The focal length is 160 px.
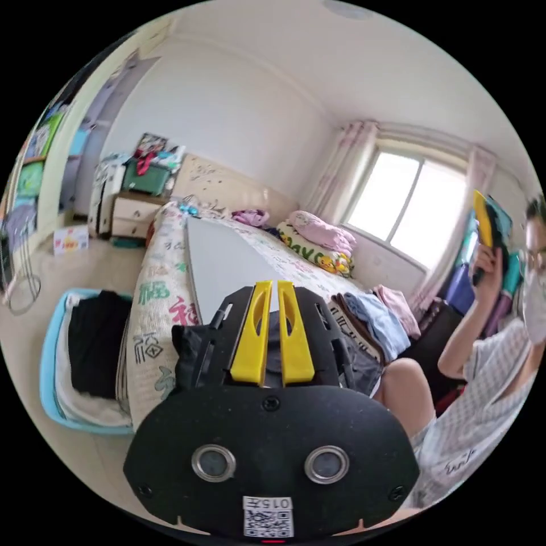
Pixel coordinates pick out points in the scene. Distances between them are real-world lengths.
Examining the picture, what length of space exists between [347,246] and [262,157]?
1.555m

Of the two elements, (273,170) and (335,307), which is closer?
(335,307)

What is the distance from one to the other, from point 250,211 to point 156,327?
6.014 ft

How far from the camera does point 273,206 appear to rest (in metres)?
2.143

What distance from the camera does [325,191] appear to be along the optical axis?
6.328ft

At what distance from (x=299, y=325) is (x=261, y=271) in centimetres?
64.1

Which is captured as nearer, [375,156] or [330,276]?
[330,276]

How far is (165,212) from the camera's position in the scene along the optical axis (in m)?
0.984

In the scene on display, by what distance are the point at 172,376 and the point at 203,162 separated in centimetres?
197.2

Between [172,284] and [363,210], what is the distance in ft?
7.429

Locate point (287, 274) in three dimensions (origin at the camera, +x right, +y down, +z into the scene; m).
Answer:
(0.064, -0.013, 0.829)

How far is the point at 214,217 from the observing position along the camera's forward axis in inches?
55.22

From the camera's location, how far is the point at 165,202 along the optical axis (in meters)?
1.127

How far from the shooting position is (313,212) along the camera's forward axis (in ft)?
6.782

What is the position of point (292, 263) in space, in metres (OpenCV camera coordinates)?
(0.120, -0.095, 1.089)

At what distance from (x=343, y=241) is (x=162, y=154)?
76.79 inches

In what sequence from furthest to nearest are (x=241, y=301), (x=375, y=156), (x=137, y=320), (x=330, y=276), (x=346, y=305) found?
(x=375, y=156)
(x=330, y=276)
(x=346, y=305)
(x=137, y=320)
(x=241, y=301)

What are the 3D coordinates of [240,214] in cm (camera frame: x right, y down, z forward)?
(-40.7, -74.2, 177.7)

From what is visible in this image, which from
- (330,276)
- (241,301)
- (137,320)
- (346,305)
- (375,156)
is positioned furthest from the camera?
(375,156)

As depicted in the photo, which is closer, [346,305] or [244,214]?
[346,305]

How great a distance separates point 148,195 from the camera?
1.097 m

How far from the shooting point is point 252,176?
1817 mm

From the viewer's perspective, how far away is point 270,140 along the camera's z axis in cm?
161.8
